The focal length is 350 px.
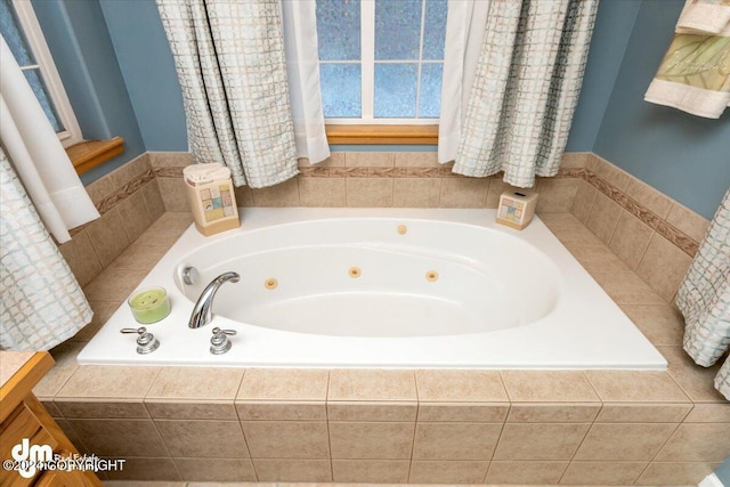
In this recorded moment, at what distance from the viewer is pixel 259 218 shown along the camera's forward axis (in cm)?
176

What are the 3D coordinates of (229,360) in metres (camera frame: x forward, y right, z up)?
(1.02, -0.39, -0.34)

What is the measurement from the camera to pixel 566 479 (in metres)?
1.14

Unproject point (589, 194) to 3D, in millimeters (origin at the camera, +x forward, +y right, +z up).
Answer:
(1724, 1090, 238)

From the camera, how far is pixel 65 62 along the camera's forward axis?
1354 millimetres

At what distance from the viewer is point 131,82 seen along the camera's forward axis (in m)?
1.59

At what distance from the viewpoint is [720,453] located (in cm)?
105

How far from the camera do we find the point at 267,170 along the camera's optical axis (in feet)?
5.13

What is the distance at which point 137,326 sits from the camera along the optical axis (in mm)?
1135

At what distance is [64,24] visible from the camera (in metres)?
1.29

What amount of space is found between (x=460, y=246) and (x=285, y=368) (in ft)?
3.61

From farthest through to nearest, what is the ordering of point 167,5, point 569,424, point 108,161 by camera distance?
point 108,161 > point 167,5 > point 569,424

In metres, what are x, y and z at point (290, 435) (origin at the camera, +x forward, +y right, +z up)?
(1.01, -0.21, -0.55)

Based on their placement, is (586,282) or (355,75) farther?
(355,75)

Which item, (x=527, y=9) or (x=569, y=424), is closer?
(x=569, y=424)

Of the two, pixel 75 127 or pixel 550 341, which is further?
pixel 75 127

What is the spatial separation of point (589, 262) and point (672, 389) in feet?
2.00

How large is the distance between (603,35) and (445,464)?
5.83ft

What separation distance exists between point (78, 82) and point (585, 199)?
7.48 feet

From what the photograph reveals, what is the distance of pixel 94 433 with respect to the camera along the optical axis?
101 centimetres

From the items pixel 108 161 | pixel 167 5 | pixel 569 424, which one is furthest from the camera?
pixel 108 161

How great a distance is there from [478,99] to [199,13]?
1096 mm

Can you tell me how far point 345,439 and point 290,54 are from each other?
1.45 metres
